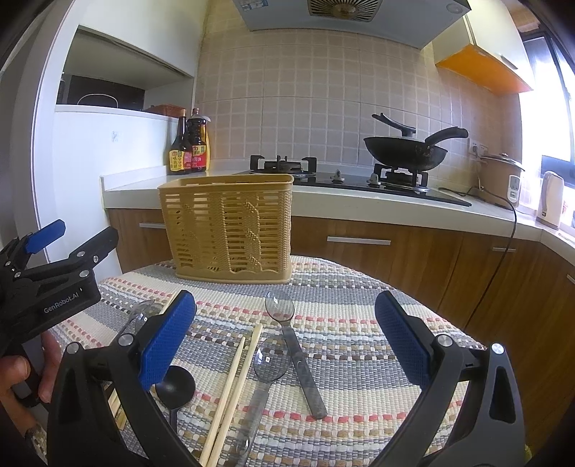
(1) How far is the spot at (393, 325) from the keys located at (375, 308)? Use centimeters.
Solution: Not in the image.
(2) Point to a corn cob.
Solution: Not found.
